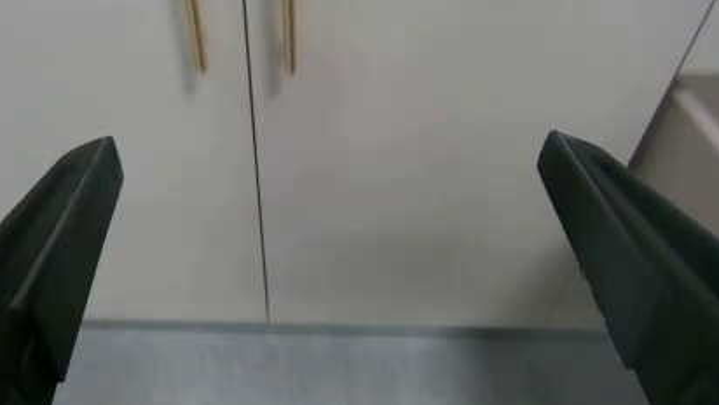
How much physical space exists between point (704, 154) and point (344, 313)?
48.8 centimetres

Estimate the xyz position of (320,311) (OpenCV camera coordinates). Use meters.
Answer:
(-0.062, 0.158, 0.839)

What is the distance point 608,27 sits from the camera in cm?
52.4

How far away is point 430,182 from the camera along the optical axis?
0.653 metres

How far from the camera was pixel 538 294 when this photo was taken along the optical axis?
0.834m

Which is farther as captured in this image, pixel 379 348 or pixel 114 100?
pixel 379 348

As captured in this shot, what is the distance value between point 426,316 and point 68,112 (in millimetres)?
567

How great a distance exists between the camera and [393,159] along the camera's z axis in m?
0.624

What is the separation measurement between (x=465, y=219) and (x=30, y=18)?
51.0 cm

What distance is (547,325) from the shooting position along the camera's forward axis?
35.12 inches

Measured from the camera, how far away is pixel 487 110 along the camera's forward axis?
58.2cm

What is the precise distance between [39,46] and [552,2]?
0.456 meters

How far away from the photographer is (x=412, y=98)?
0.564m

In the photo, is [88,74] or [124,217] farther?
[124,217]

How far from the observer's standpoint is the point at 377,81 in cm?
54.6

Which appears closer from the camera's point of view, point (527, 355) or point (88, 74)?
point (88, 74)

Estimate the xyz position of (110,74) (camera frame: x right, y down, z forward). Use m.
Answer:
(-0.236, -0.122, 0.510)
